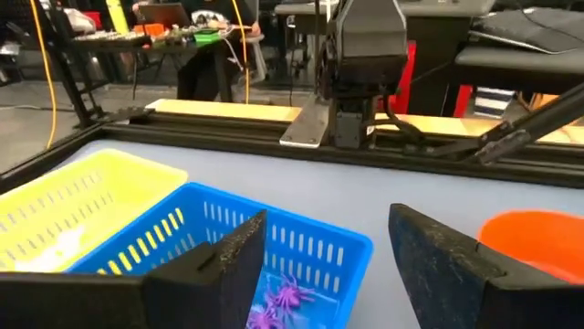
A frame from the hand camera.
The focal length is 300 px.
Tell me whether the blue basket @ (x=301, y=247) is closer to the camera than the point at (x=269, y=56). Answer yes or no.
yes

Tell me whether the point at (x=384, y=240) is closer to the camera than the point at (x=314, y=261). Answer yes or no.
no

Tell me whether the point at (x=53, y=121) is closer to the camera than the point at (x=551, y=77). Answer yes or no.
no

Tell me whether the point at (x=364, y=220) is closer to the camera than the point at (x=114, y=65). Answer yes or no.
yes

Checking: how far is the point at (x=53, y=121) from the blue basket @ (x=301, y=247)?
3389 mm

